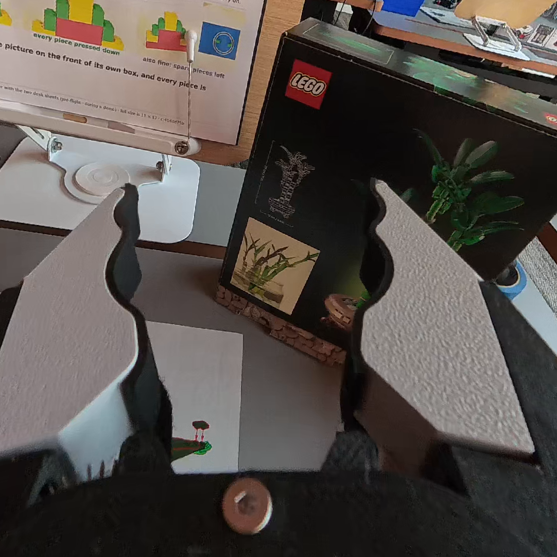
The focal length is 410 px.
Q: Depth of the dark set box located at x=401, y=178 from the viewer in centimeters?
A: About 27 cm.
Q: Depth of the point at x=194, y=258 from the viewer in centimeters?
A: About 45 cm.
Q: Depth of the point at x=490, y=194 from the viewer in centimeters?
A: About 26 cm.
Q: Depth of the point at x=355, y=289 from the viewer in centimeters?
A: About 34 cm.
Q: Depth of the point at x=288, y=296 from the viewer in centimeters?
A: About 38 cm.
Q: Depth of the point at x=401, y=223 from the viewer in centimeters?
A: About 11 cm.
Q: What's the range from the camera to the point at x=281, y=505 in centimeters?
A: About 6 cm.
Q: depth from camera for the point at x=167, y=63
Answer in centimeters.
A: About 31 cm.
